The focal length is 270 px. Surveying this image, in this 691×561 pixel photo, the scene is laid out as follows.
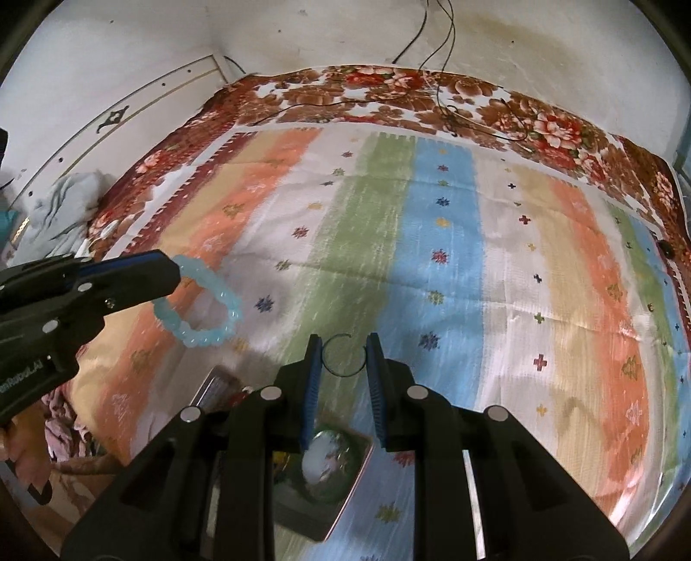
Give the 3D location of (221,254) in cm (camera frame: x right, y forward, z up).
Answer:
(-17.8, 35.1, 3.6)

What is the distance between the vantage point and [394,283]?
1.012 feet

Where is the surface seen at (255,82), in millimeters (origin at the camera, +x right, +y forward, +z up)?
(-357, 799, 786)

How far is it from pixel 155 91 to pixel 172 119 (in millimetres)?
155

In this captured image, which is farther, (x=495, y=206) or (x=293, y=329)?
(x=495, y=206)

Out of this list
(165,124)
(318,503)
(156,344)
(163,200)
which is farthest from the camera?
(165,124)

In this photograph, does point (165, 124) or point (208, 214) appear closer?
point (208, 214)

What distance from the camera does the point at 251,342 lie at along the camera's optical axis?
10.78 inches

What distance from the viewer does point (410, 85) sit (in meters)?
0.693

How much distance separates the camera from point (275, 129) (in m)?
0.594

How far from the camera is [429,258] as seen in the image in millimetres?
324

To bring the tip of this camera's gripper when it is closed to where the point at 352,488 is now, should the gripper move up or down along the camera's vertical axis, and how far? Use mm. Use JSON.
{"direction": "down", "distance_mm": 103}

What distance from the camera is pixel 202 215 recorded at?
0.410 meters

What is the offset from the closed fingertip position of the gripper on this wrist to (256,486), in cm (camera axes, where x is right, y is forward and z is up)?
(-2.1, -8.5, -1.1)

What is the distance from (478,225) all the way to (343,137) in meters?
0.356

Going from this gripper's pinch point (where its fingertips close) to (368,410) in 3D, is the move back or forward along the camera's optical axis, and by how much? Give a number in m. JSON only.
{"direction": "forward", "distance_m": 0.100}

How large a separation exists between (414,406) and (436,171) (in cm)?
46.2

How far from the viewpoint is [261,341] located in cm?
27.5

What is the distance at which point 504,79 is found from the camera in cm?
59.8

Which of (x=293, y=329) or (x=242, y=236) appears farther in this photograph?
(x=242, y=236)

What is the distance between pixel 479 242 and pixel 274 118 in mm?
649

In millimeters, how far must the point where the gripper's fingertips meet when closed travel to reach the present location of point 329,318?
160

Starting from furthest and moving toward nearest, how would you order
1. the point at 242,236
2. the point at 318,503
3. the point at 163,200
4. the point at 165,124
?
the point at 165,124 → the point at 163,200 → the point at 242,236 → the point at 318,503

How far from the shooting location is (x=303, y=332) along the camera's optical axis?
0.280m

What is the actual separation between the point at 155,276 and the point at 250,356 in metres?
0.189

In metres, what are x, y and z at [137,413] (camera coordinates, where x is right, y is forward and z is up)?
(-0.243, 0.208, -0.157)

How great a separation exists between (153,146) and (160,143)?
0.138ft
